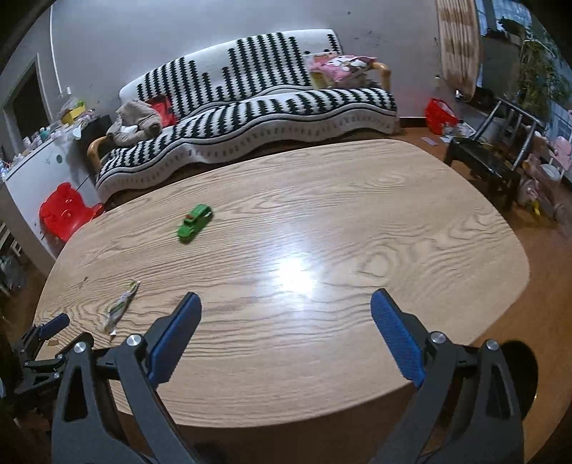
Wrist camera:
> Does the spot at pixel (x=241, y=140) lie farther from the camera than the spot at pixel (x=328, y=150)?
yes
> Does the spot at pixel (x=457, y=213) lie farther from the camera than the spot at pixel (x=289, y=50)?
no
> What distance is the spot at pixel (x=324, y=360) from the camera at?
19.2 centimetres
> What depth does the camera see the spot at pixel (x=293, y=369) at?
18.9 centimetres
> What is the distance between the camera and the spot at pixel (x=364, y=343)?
19.6 centimetres
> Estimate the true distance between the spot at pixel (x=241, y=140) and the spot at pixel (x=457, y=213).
84.1 centimetres
